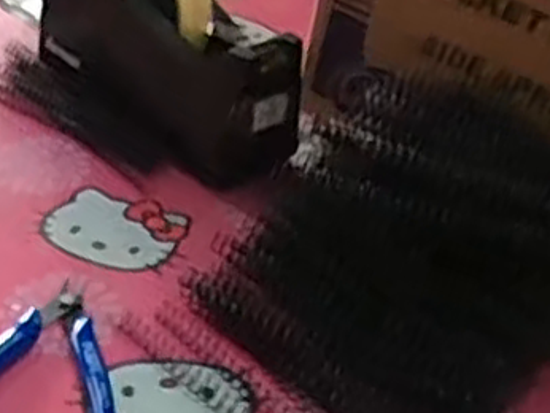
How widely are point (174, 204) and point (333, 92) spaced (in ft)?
0.50

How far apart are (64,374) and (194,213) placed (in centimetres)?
16.0

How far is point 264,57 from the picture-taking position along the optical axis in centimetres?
63.0

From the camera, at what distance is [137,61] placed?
668 millimetres

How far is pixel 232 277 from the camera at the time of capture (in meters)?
0.55

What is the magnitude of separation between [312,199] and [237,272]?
57 mm

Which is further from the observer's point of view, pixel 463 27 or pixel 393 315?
pixel 463 27

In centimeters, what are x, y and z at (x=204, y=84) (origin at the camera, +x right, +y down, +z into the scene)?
(-4.5, -7.7, 64.2)

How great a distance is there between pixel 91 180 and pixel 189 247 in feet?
0.28

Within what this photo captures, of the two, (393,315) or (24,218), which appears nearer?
(393,315)

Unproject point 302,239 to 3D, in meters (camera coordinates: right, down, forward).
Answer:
(0.014, 0.017, 0.552)

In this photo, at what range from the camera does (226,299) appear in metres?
0.55

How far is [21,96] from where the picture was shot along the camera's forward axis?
70.4 cm

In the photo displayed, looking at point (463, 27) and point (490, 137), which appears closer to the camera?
point (490, 137)

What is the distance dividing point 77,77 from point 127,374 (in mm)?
264

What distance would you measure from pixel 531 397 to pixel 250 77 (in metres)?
0.24

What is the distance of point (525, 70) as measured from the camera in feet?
2.05

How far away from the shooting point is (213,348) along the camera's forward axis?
53.0cm

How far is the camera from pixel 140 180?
65.0 centimetres

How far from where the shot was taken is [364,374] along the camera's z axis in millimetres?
518

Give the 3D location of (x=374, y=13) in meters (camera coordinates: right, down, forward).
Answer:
(0.064, -0.126, 0.674)
